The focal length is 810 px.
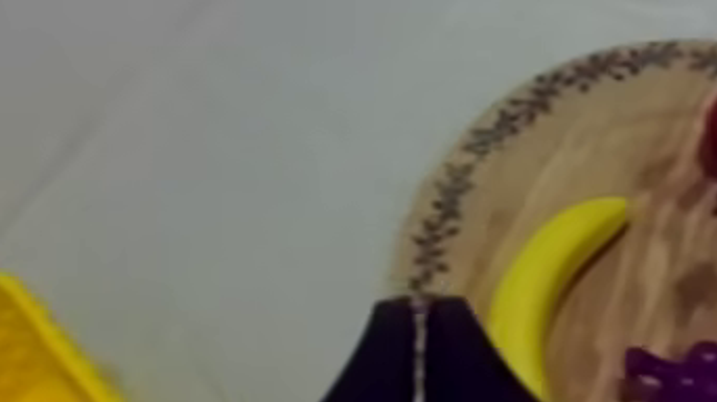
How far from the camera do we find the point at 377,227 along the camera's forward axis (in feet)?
1.698

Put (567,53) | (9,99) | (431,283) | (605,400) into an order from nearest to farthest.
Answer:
(605,400) → (431,283) → (567,53) → (9,99)

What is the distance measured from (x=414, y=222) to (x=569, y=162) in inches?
4.05

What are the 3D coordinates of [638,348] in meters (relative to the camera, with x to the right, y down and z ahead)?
(0.137, 0.074, 0.378)

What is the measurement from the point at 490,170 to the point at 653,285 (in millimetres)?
127

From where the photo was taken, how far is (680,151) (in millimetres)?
467

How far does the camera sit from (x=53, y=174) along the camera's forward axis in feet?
2.137

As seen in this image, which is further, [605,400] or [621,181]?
[621,181]

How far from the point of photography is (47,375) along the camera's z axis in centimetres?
51.7

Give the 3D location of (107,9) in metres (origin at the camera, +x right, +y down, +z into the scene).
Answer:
(-0.205, -0.154, 0.623)

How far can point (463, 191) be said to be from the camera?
495mm

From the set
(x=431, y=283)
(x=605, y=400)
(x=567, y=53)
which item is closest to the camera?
(x=605, y=400)

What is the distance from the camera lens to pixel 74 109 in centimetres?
64.6

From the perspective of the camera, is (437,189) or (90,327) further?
(90,327)

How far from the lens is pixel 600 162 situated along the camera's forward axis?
1.583 feet

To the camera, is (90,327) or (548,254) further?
(90,327)

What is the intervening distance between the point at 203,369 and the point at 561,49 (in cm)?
32.3

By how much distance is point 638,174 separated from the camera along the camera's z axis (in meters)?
0.469

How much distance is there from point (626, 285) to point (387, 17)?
28.9 centimetres

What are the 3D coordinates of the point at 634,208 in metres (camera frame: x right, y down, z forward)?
(0.163, 0.005, 0.460)

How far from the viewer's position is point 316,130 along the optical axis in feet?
1.899

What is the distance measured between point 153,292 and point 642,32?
1.265 feet

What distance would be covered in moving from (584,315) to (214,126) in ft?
1.051
